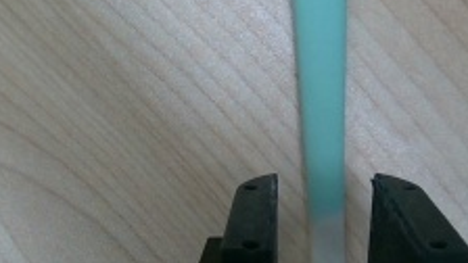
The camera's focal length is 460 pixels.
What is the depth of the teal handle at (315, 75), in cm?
11.5
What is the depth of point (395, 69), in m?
0.122
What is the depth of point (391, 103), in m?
0.123
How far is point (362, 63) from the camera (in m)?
0.121
